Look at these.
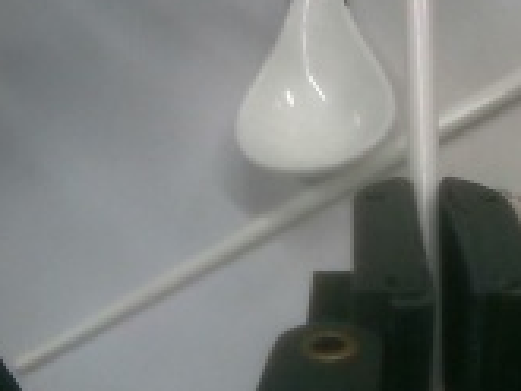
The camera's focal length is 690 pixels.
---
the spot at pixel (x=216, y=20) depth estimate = 23.1cm
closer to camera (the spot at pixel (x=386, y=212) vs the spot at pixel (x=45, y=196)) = the spot at pixel (x=386, y=212)
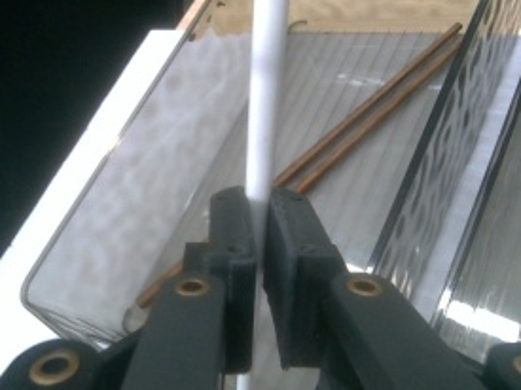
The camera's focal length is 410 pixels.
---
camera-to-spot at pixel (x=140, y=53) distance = 39.6cm
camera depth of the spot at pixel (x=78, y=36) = 96.1cm
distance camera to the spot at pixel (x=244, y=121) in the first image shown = 18.8cm
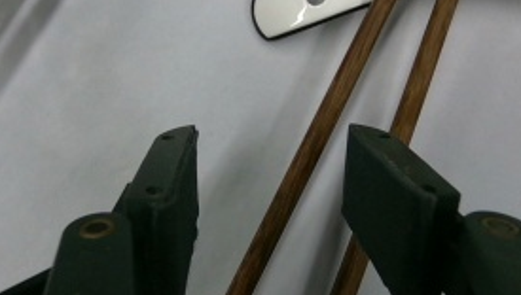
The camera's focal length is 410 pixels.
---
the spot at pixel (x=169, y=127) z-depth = 13.2cm
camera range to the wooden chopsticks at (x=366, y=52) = 12.8cm
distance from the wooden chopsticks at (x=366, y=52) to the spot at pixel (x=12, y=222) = 12.6cm
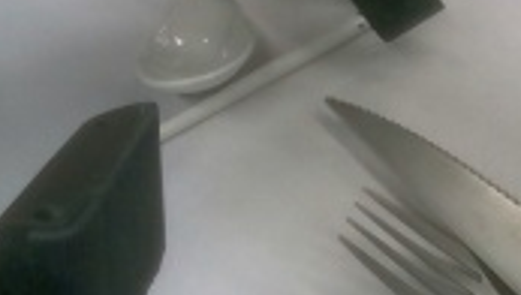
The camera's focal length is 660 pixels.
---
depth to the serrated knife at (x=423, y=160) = 19.5cm
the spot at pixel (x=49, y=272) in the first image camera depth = 19.6cm
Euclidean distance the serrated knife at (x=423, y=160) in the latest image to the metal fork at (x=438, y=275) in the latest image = 3.5cm
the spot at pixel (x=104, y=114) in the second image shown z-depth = 37.3cm
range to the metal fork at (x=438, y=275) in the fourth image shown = 17.9cm
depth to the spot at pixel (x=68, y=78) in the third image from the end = 96.4cm
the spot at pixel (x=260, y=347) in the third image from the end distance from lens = 21.0cm
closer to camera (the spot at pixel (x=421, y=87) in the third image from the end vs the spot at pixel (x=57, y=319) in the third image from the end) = the spot at pixel (x=57, y=319) in the third image from the end
